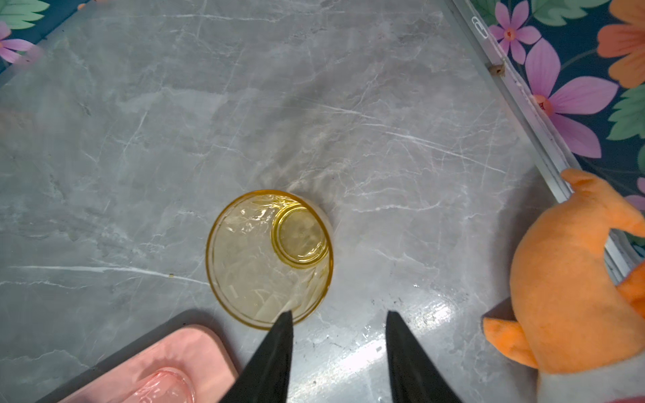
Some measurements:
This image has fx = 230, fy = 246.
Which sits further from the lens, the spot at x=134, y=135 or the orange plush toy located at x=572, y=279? spot at x=134, y=135
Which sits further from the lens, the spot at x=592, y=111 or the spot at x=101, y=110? spot at x=101, y=110
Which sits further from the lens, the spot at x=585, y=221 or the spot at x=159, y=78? spot at x=159, y=78
